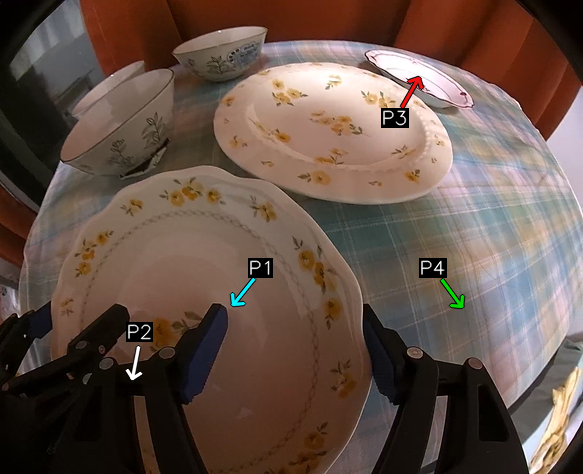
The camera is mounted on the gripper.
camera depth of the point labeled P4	0.125 meters
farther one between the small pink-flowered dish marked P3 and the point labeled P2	the small pink-flowered dish marked P3
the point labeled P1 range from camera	0.121 meters
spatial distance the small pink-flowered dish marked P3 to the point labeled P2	0.463 meters
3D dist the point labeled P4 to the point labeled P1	0.156 meters
